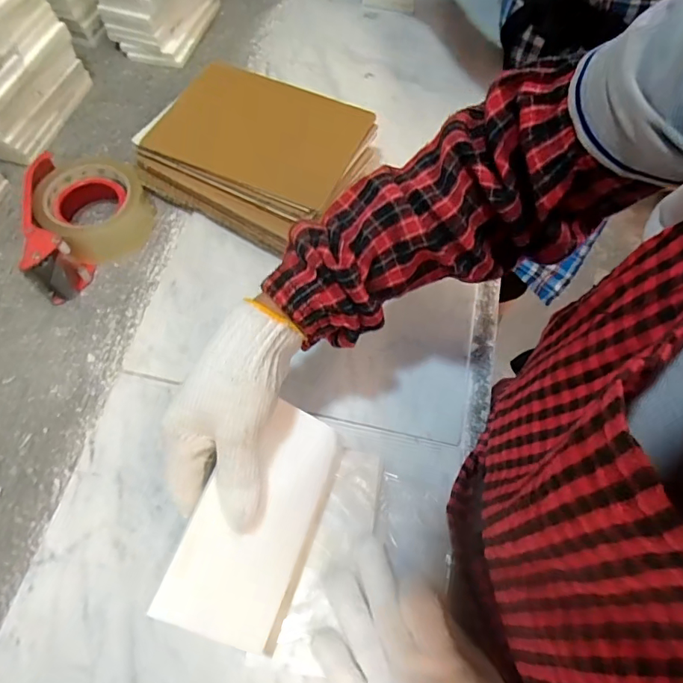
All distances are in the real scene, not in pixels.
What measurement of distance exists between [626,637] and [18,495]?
0.421 meters

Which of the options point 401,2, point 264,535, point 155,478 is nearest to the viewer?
point 264,535

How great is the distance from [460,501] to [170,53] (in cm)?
66.2

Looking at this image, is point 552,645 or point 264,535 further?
point 264,535

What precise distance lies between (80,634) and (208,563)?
5.22 inches

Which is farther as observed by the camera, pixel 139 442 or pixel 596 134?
pixel 139 442

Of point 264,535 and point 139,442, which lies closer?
point 264,535

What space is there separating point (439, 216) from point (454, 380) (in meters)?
0.185

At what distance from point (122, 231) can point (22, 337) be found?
0.455ft

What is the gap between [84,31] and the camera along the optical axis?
66.1 cm

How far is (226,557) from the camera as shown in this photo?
300 mm

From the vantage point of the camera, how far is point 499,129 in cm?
28.6

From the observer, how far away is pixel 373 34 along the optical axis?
0.688 meters

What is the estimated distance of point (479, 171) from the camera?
0.949 ft

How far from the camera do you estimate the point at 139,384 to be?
0.427 metres

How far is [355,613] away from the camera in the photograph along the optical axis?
321 millimetres

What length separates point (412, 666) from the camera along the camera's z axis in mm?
291

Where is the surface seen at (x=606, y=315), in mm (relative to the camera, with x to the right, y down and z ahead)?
(115, -11, 212)

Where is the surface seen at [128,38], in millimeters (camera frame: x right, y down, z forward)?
(-283, -404, 650)

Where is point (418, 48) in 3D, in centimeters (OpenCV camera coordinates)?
(10.7, -40.5, 67.4)

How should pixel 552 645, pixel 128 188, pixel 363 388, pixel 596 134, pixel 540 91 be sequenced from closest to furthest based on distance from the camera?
pixel 552 645 → pixel 596 134 → pixel 540 91 → pixel 363 388 → pixel 128 188

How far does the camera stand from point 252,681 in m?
0.333

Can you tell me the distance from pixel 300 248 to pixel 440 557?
0.822 ft
